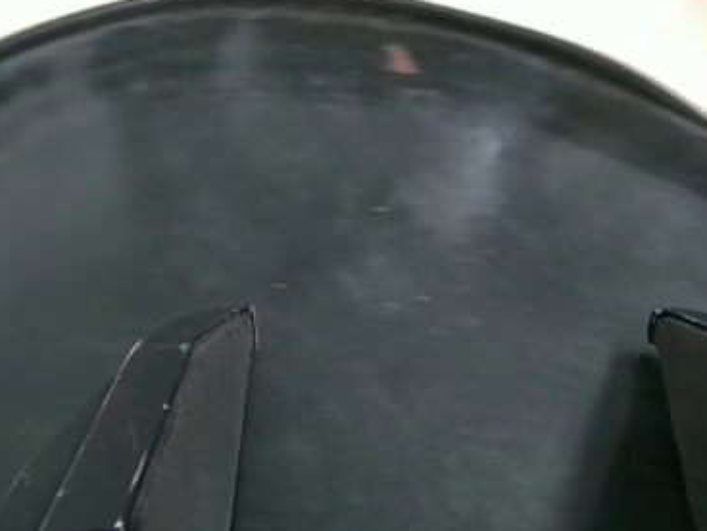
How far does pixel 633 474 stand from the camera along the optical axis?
0.098 metres

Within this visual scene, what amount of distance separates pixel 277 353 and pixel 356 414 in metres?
0.015

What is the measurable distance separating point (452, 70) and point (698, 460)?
0.257 ft

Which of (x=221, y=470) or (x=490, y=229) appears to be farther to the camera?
(x=490, y=229)

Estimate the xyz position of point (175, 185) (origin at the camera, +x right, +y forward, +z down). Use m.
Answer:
(-0.029, 0.127, -0.013)

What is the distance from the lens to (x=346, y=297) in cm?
11.4

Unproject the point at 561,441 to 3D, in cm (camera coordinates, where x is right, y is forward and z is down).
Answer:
(2.8, 10.1, 2.4)

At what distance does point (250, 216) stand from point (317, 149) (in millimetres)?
18

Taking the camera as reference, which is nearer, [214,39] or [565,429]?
[565,429]

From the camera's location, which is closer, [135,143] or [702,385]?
[702,385]

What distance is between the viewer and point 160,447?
6.6 centimetres

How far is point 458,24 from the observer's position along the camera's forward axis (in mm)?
136

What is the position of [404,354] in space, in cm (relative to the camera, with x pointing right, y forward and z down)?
(0.7, 10.9, 1.3)

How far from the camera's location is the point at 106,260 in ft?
0.387

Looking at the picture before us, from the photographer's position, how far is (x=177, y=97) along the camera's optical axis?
0.444 ft

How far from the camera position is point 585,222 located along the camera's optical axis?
122mm

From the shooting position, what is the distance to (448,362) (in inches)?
4.26

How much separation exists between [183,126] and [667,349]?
0.086 meters

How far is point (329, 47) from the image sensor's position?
0.452 feet

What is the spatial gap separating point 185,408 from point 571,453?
0.175 ft
